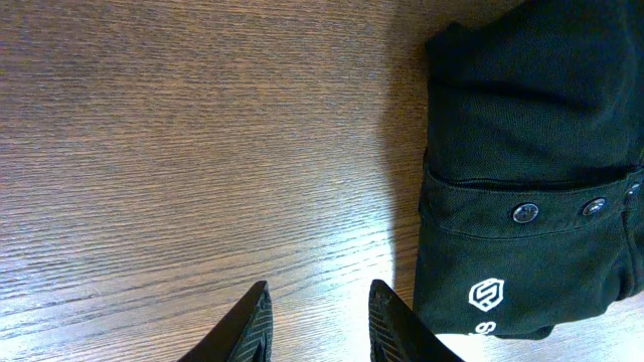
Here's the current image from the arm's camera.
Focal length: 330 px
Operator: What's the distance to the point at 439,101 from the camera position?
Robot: 15.7 cm
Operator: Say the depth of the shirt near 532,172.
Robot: 16.1 cm
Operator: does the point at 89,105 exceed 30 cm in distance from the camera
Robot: No
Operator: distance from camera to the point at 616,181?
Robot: 17.1 cm
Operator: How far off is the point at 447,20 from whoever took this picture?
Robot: 16.6 cm
